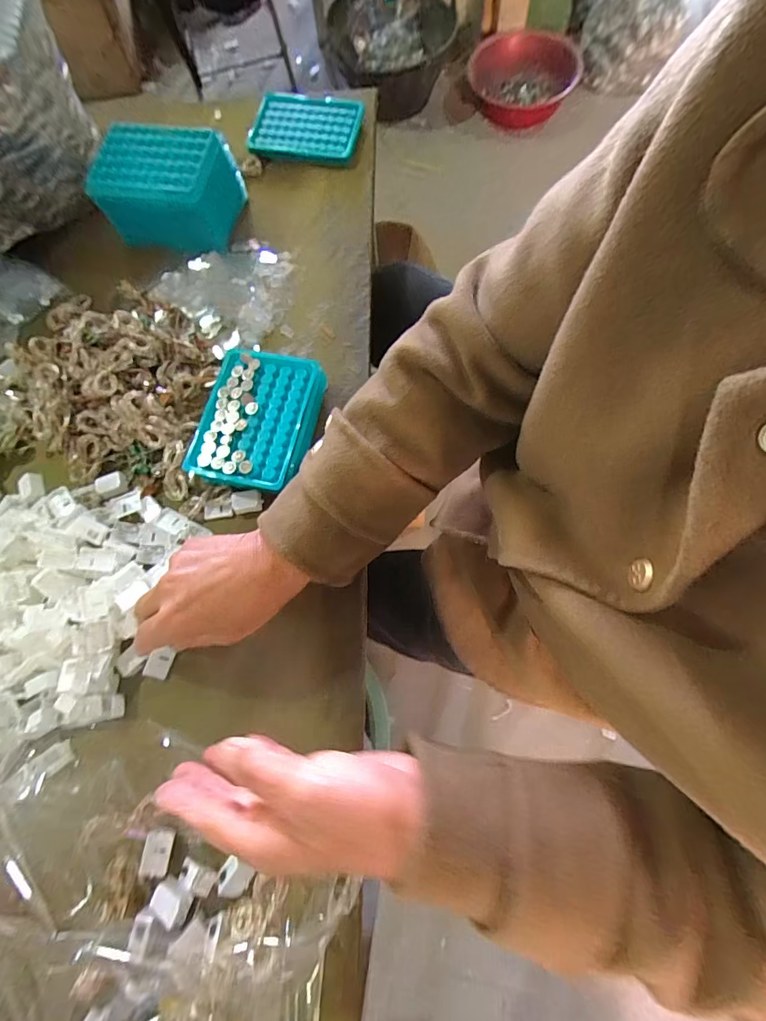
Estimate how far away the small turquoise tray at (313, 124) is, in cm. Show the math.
Endpoints: (252, 124), (360, 135)
Physical size ≈ 13.5 cm
Size in the image = √((360 − 252)² + (135 − 124)²) = 109 px
Focal length ≈ 440 px
Distance = focal length × physical size ÷ size in the image = 440 × 13.5 ÷ 109 = 54.5 cm
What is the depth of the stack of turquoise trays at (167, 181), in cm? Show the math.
Endpoints: (85, 190), (247, 190)
Physical size ≈ 17.8 cm
Size in the image = 247 − 85 = 162 px
Distance = focal length × physical size ÷ size in the image = 440 × 17.8 ÷ 162 = 48.3 cm
